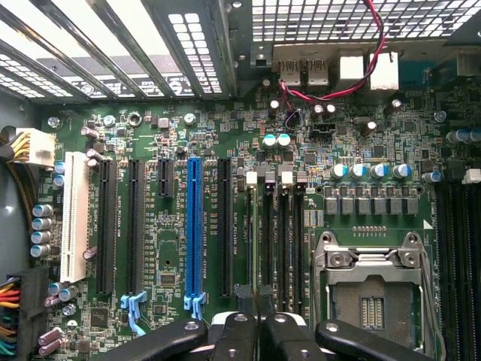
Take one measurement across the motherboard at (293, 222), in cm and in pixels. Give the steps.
True size ≈ 26.9 cm
Endpoints: (48, 224), (439, 221)
Size in pixels = √((439 - 48)² + (224 - 221)²) = 391 px
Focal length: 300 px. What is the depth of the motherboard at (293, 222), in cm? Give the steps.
Distance = focal length × true size / size in pixels = 300 × 26.9 / 391 = 20.6 cm
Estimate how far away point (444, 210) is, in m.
0.19
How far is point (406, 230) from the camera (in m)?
0.20
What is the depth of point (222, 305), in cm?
19.9
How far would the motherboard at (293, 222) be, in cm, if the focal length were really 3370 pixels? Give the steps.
Distance = focal length × true size / size in pixels = 3370 × 26.9 / 391 = 231.8 cm
